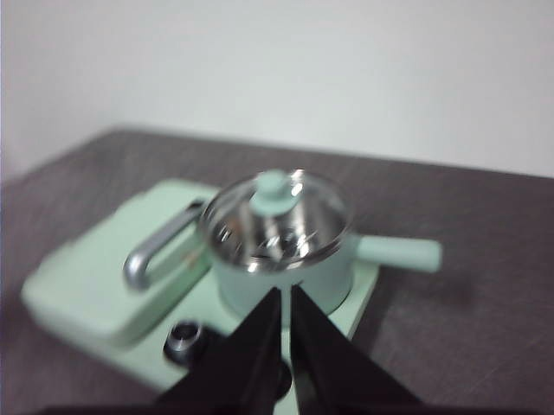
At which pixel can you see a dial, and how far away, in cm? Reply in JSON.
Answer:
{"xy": [183, 339], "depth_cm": 36.7}

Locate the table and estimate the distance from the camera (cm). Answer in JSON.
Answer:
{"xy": [485, 337], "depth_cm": 41.8}

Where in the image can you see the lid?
[277, 220]

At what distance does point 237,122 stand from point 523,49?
0.557 m

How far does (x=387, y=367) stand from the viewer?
1.318 ft

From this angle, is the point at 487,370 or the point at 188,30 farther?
the point at 188,30

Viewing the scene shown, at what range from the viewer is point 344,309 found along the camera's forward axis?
39.8 centimetres

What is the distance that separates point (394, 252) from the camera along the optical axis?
0.375 meters

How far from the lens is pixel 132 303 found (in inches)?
15.39

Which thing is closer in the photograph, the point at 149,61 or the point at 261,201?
the point at 261,201

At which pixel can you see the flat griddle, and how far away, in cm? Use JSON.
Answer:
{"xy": [104, 281], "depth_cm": 42.2}

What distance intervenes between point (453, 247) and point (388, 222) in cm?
9.8

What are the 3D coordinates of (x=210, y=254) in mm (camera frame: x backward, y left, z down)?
(-375, 70, 47)

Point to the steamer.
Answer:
(286, 281)

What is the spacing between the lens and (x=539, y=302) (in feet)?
1.462

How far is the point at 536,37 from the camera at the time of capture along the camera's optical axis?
55.4 centimetres

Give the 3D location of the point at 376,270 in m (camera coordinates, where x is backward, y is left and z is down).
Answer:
(-0.443, -0.106, 0.073)

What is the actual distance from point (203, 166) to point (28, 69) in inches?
28.33

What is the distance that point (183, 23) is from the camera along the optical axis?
31.60 inches

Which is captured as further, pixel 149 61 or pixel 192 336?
pixel 149 61

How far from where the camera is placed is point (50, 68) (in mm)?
1080

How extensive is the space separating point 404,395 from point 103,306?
38.8 centimetres
